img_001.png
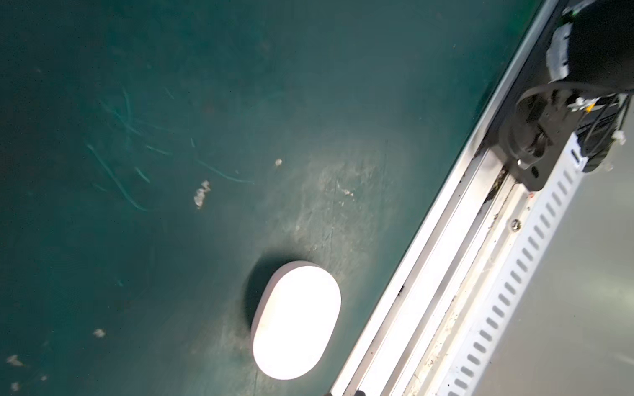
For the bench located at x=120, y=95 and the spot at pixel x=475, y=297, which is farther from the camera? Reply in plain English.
The spot at pixel x=475, y=297 lies farther out.
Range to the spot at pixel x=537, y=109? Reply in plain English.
It's 8.2 inches away.
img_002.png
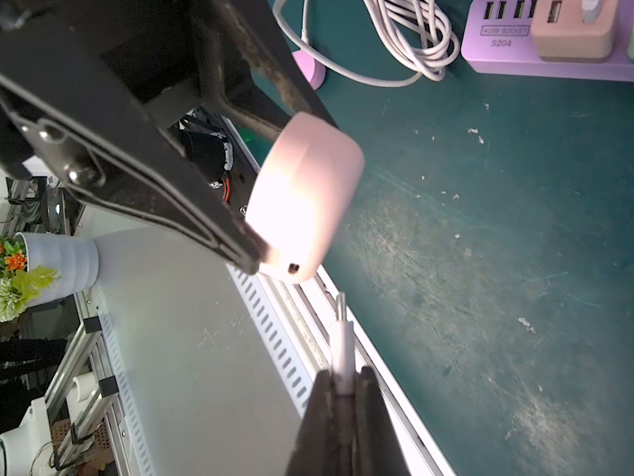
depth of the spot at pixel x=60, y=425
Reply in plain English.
34.9 inches, roughly.
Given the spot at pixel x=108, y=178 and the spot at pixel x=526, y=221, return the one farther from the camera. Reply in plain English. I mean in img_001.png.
It's the spot at pixel x=526, y=221.
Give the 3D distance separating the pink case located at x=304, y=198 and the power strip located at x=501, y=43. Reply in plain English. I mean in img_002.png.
9.5 inches
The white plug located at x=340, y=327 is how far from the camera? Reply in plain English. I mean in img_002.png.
3.8 inches or so.
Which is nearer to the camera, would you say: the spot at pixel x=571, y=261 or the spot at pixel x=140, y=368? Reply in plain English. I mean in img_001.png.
That would be the spot at pixel x=140, y=368.
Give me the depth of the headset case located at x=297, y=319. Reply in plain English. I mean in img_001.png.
Roughly 6.0 inches.
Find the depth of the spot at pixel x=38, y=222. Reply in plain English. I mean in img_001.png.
Maybe 5.3 inches.
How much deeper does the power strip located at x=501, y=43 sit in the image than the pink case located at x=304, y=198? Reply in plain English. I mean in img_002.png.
Just about 5.9 inches.
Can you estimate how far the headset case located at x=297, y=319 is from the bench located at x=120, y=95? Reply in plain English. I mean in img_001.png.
About 5.2 inches.
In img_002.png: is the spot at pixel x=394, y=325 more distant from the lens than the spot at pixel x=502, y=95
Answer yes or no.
Yes
